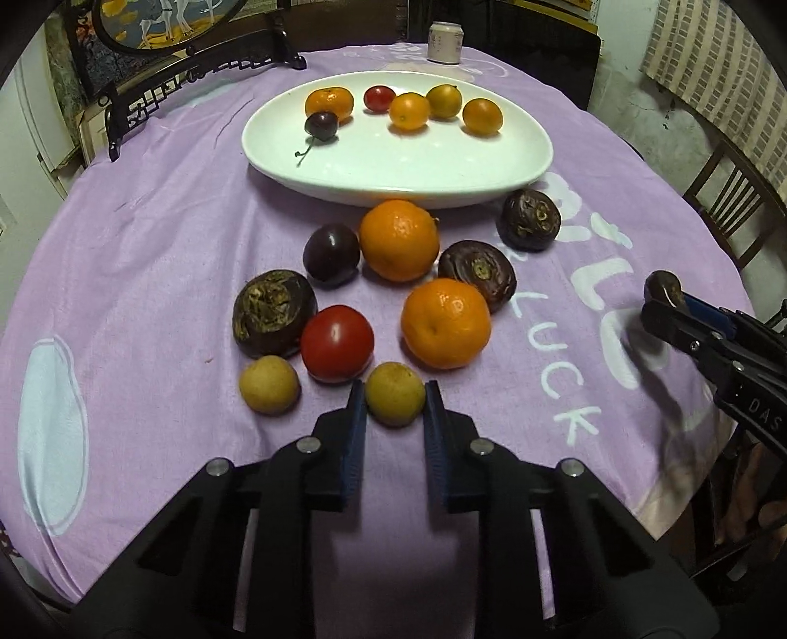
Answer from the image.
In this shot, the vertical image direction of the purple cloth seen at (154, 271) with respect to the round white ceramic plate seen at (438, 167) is down.
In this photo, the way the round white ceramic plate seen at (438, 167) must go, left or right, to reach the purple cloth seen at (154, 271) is left.
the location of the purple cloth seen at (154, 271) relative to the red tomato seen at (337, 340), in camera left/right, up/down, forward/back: 0.139 m left, 0.038 m up and 0.041 m forward
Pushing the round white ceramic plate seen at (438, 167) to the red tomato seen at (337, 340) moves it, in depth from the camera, closer
